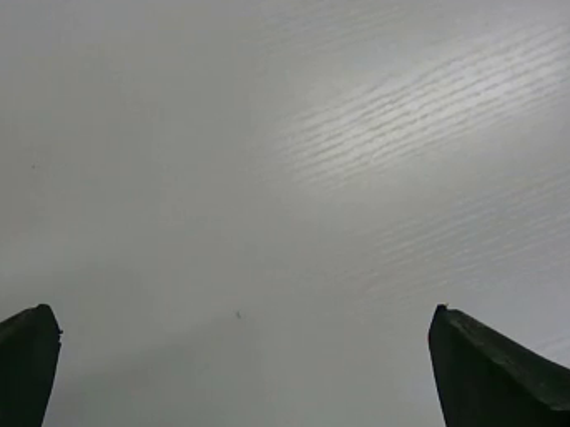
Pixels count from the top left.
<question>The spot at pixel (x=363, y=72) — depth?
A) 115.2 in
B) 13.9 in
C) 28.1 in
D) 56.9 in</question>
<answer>B)</answer>
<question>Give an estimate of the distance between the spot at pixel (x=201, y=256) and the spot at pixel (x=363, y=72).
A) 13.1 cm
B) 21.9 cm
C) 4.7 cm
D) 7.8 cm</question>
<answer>A)</answer>
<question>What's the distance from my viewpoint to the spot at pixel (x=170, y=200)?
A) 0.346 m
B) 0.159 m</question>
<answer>A)</answer>
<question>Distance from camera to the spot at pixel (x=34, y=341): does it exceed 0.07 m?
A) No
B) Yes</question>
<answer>B)</answer>
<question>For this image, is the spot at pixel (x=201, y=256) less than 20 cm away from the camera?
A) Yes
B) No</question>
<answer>B)</answer>
